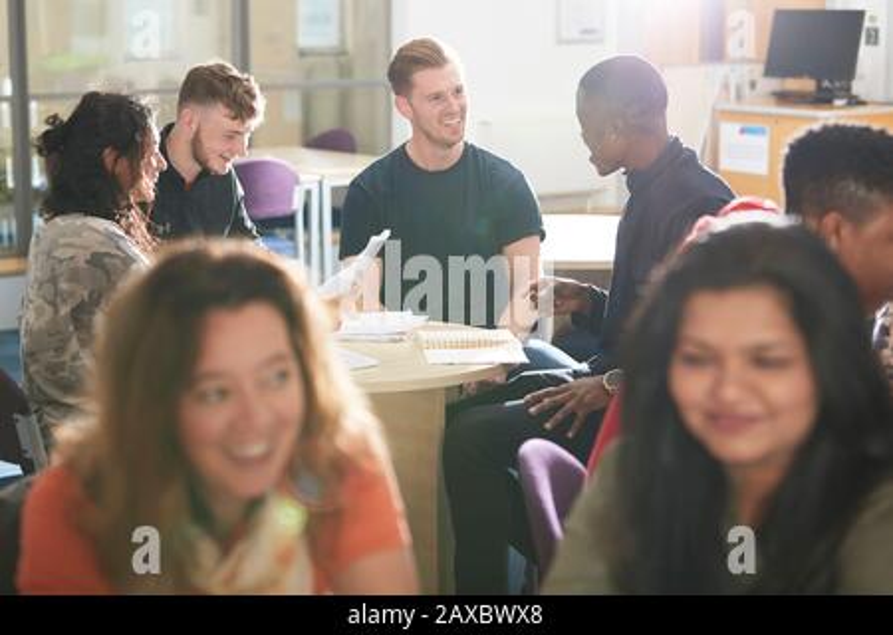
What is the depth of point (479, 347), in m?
3.502
